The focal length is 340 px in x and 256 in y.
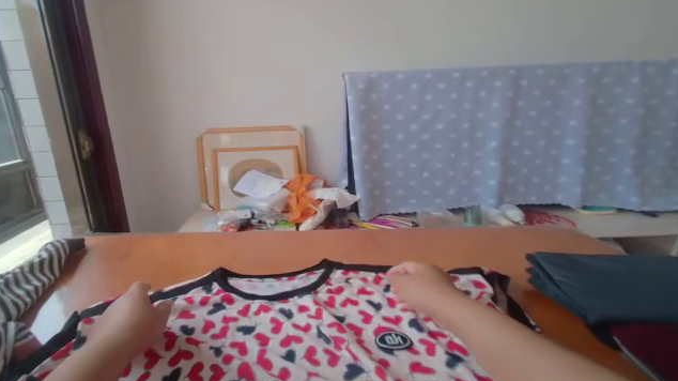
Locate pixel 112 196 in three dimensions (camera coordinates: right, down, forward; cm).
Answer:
(-92.6, 4.1, 128.4)

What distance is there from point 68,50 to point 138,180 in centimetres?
89.5

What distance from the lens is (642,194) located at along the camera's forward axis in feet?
5.45

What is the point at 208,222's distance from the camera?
1416 millimetres

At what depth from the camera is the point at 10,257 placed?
2.15 metres

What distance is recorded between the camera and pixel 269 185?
1442 millimetres

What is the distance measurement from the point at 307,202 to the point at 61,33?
3.826ft

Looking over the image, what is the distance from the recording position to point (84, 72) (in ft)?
3.31

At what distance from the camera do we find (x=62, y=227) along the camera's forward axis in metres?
1.35

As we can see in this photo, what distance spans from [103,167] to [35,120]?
0.35 meters

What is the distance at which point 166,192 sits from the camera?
177.1cm

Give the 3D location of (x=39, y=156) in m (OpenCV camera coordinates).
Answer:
(-1.200, -0.166, 1.171)

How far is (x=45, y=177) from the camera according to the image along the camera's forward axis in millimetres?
1216

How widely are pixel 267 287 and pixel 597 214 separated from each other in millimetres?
1536

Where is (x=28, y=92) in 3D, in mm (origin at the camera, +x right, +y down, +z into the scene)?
(-1131, -462, 1007)

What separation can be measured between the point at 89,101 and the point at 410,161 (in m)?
1.27

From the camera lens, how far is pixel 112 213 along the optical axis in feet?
4.28
